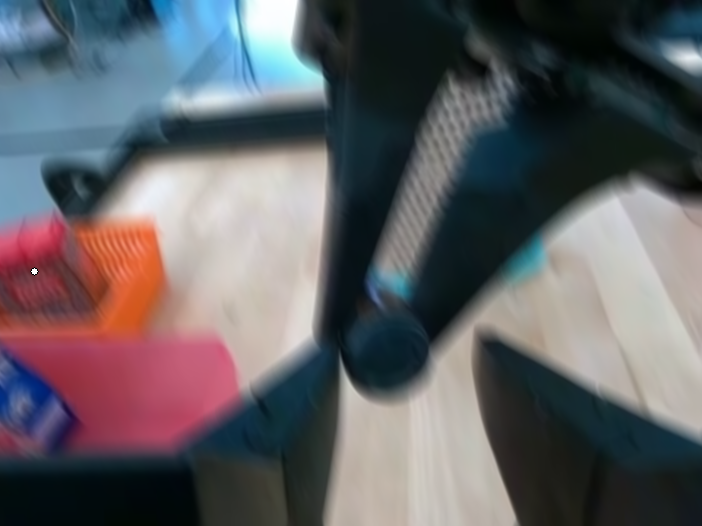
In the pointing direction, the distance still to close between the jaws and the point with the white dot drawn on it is 230 millimeters.
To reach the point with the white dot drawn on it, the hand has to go left.
